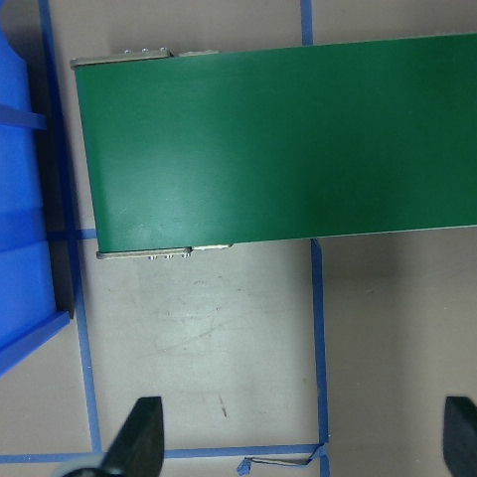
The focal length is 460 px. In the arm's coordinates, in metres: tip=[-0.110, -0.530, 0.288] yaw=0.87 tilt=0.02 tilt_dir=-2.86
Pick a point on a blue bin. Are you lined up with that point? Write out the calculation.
Blue bin: at (3, 298)
Going straight down, the gripper lands at: (291, 267)
Offset right in the picture ≈ -0.235 m
Offset up in the picture ≈ -0.007 m
Picture right, in the arm's axes = (cos(yaw), sin(yaw)) = (cos(0.87), sin(0.87)) = (0.645, 0.764)
Picture up, in the arm's axes = (-sin(yaw), cos(yaw)) = (-0.764, 0.645)
Move = offset right * picture right + offset up * picture up = -0.235 * (0.645, 0.764) + (-0.007) * (-0.764, 0.645) = (-0.146, -0.184) m
Target = tip + move = (-0.110, -0.530) + (-0.146, -0.184) = (-0.256, -0.714) m
Length of the move = sqrt((-0.146)^2 + (-0.184)^2) = 0.235 m
Lined up (within 0.02 m)? 0.235 >= 0.02, so no
